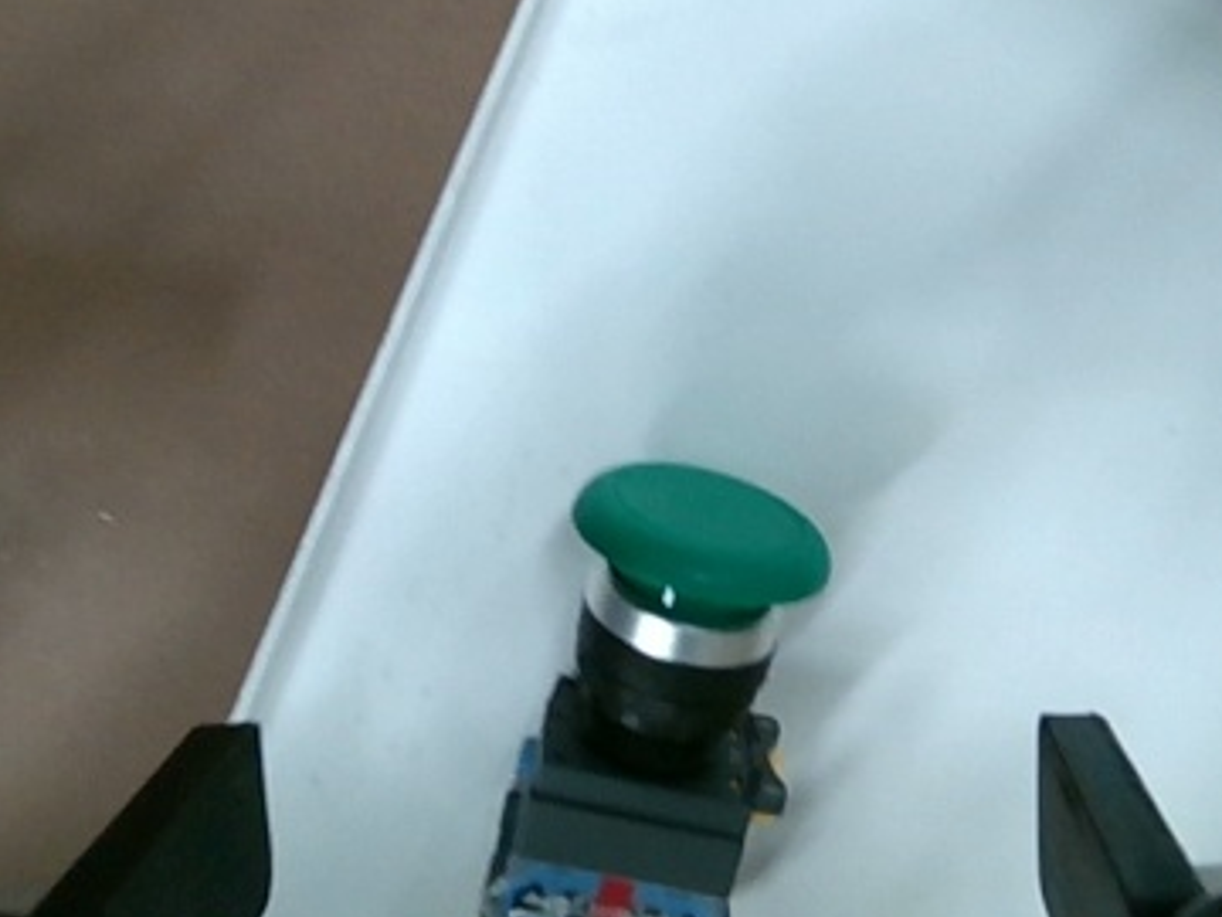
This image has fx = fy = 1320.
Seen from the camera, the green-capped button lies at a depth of 199mm.
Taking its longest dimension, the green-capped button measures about 41mm.
